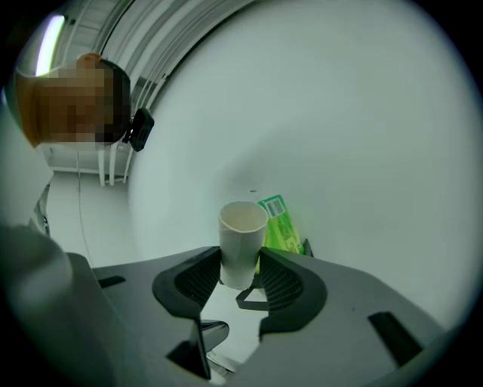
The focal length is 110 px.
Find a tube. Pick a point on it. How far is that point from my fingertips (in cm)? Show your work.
Where the fingertips would meet: pixel (232, 243), depth ≈ 10.7 cm
Tube: pixel (241, 235), depth ≈ 9.0 cm
Forward = object depth − fingertip depth = 9.0 − 10.7 = -1.7 cm
Right of the fingertips ≈ 0.9 cm
Down from the fingertips ≈ -1.6 cm
Distance = √(forward² + right² + down²) = √((-1.7)² + 0.9² + (-1.6)²) = 2.5 cm
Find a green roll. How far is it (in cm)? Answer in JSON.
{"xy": [281, 225], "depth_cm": 14.8}
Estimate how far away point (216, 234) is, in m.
0.311
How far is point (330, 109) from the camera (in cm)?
15.4
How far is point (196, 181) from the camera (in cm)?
36.0
